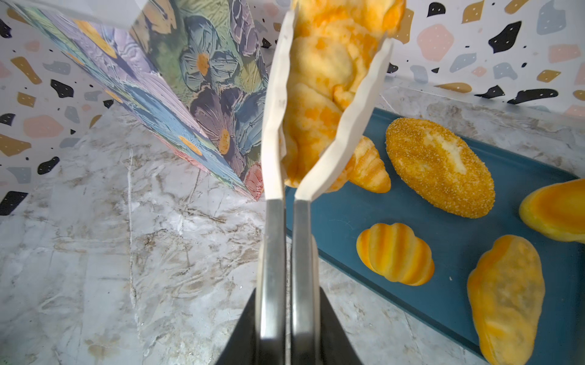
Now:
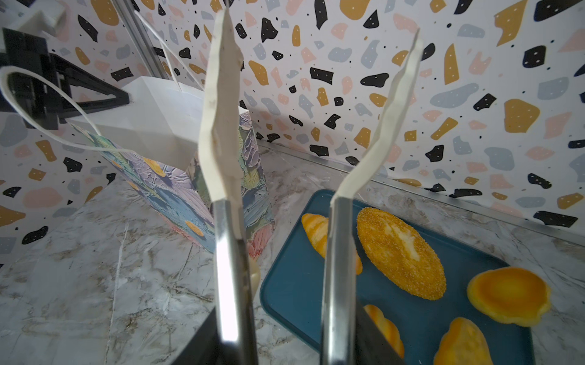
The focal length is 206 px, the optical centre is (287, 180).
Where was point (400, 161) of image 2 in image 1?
[449, 57]
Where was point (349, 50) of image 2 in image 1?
out of view
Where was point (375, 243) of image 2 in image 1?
[409, 157]
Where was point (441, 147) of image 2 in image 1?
[517, 25]
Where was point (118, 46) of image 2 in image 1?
out of view
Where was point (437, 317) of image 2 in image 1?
[475, 235]
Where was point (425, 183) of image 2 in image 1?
[477, 87]
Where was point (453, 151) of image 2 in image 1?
[534, 31]
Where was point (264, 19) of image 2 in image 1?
out of view
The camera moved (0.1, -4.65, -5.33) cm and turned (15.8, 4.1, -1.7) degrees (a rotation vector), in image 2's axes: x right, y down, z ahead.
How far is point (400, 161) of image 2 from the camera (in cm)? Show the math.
Match in image 1: (449, 57)
Lens distortion: small, but non-square pixels can throw off triangulation
Depth by eye ~ 48.8 cm
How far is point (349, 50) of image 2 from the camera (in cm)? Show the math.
Match in image 1: out of view, so can't triangulate
Depth by eye ~ 38.5 cm
